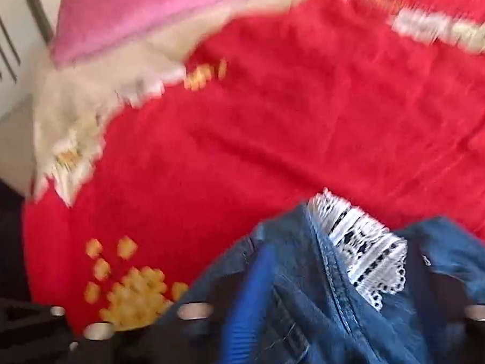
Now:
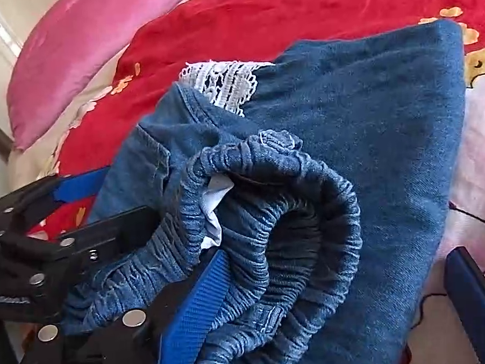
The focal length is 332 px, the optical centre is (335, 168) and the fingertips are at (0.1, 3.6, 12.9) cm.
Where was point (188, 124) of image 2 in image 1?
[336, 326]
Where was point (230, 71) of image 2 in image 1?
[380, 245]
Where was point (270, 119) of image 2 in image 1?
[407, 327]
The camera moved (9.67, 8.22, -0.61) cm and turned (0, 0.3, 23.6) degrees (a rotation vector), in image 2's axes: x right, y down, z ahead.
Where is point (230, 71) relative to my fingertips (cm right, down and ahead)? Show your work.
Same point in image 1: (380, 245)
Lens distortion: small
Without the rotation = (380, 245) rotated by (0, -0.3, -23.6) degrees = (405, 221)
Parallax in x = 405 - 230 = 175 px
Pixels from centre = 405 - 335 = 70 px
Depth = (focal length * move right - pixels from centre * move ahead) / parallax = (332 * 9.67 - 70 * (-0.61)) / 175 = (3210.44 - (-42.7)) / 175 = 3253.14 / 175 = 18.6 cm
Right of the camera: about -6.3 cm
Down from the camera: about -5.8 cm
From the fingertips = (right, down, depth) - fingertips = (-6.3, -5.8, 18.6) - (0.1, 3.6, 12.9) = (-6.4, -9.4, 5.7) cm
Between the fingers? no
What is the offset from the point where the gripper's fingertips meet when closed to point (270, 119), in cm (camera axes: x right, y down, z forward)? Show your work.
Same point in image 1: (407, 327)
Lens distortion: too large to triangulate
Depth: about 15.5 cm
Right of the camera = (x - centre x) * depth / focal length = (270 - 335) * 15.5 / 332 = -3.0 cm
Down from the camera = (y - centre y) * depth / focal length = (119 - 168) * 15.5 / 332 = -2.3 cm
From the fingertips = (right, down, depth) - fingertips = (-3.0, -2.3, 15.5) - (0.1, 3.6, 12.9) = (-3.1, -5.9, 2.6) cm
Between the fingers? no
